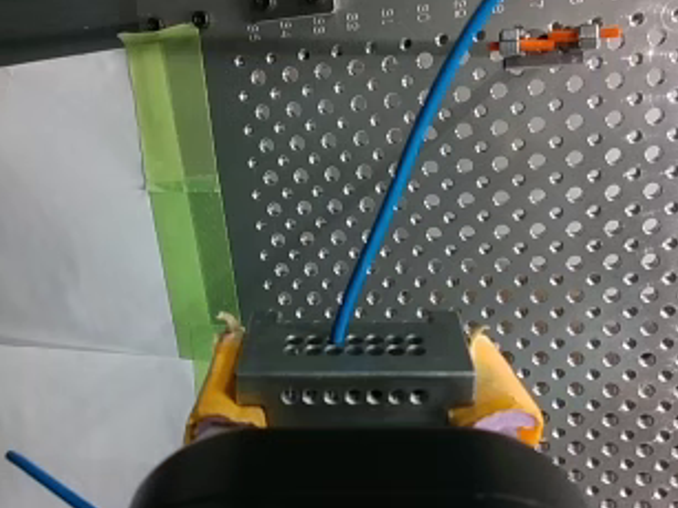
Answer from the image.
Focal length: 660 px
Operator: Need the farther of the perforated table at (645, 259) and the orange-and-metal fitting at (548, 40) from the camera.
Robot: The perforated table, by depth.
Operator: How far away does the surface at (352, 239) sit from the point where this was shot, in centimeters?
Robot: I'd say 41.4 cm.
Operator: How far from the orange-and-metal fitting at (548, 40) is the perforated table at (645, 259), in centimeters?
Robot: Around 20.7 cm.
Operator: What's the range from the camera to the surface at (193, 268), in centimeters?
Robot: About 44.7 cm.
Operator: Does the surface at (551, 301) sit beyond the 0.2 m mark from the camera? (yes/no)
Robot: yes
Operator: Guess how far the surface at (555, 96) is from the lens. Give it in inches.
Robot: It's roughly 14.4 in from the lens.
